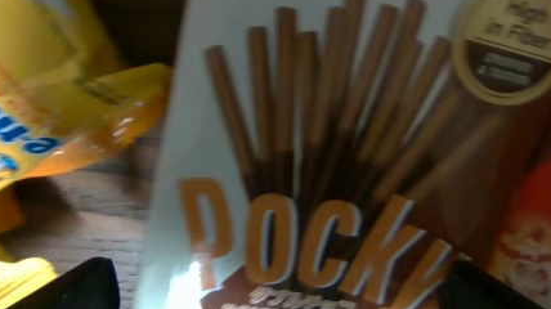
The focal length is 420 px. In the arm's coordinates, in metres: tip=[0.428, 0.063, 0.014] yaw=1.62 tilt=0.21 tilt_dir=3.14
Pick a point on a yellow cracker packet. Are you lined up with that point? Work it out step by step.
Yellow cracker packet: at (5, 99)
Where the gripper would land: (271, 281)
Gap right in the image: about -0.052 m
Gap up in the image: about 0.042 m
Image right, in the arm's axes = (cos(yaw), sin(yaw)) = (cos(1.62), sin(1.62)) = (-0.049, 0.999)
Image up, in the arm's axes = (-sin(yaw), cos(yaw)) = (-0.999, -0.049)
Move = gap right * image right + gap up * image up = -0.052 * (-0.049, 0.999) + 0.042 * (-0.999, -0.049) = (-0.039, -0.054) m
Target = tip + move = (0.428, 0.063) + (-0.039, -0.054) = (0.389, 0.009) m
Length of the move = sqrt((-0.039)^2 + (-0.054)^2) = 0.067 m
Lined up (within 0.02 m)? 0.067 >= 0.02, so no
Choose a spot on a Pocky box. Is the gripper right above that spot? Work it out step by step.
Pocky box: at (380, 35)
Where the gripper would land: (271, 281)
Gap right in the image: about 0.020 m
Gap up in the image: about 0.055 m
Image right, in the arm's axes = (cos(yaw), sin(yaw)) = (cos(1.62), sin(1.62)) = (-0.049, 0.999)
Image up, in the arm's axes = (-sin(yaw), cos(yaw)) = (-0.999, -0.049)
Move = gap right * image right + gap up * image up = 0.020 * (-0.049, 0.999) + 0.055 * (-0.999, -0.049) = (-0.056, 0.017) m
Target = tip + move = (0.428, 0.063) + (-0.056, 0.017) = (0.372, 0.080) m
Length of the move = sqrt((-0.056)^2 + 0.017^2) = 0.059 m
Lined up (within 0.02 m)? 0.059 >= 0.02, so no
